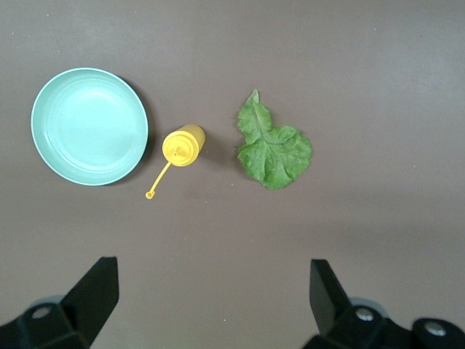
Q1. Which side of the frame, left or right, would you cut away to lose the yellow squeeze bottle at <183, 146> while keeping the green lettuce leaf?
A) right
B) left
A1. B

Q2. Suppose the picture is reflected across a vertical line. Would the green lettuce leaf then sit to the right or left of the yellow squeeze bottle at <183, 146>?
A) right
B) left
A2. B

